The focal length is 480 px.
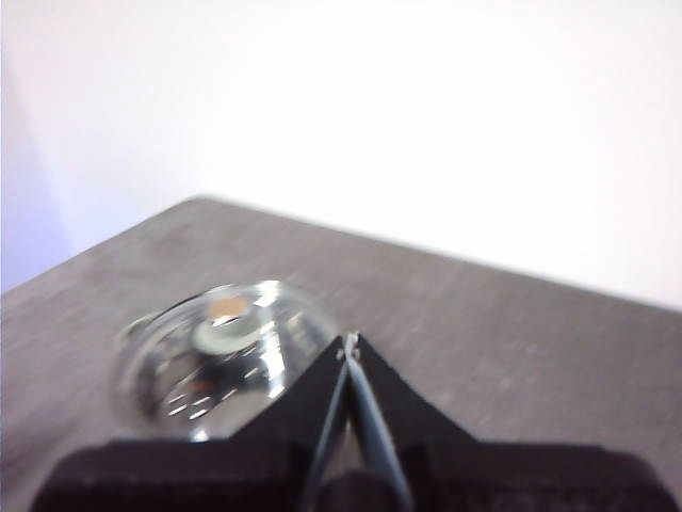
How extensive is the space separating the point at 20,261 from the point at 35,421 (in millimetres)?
927

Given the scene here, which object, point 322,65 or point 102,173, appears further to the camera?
point 102,173

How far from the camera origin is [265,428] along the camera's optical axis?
0.08m

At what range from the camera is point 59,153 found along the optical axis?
1.35 m

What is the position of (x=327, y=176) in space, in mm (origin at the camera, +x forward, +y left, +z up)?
(967, 44, 157)

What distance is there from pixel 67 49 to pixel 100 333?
75.7 centimetres

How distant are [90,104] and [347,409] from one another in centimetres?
130.1

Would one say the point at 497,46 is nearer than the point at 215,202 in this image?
Yes

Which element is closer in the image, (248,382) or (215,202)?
(248,382)

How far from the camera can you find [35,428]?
0.60m

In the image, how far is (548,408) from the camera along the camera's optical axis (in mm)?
601

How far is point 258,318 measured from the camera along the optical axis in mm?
490

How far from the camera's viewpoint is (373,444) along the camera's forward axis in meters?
0.09

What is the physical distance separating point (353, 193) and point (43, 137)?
96.6 centimetres

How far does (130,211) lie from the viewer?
1321 mm

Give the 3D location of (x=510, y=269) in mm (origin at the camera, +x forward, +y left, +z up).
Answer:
(865, -290, -27)

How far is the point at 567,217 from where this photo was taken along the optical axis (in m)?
0.78

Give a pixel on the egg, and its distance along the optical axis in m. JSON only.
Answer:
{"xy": [226, 309], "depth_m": 0.477}
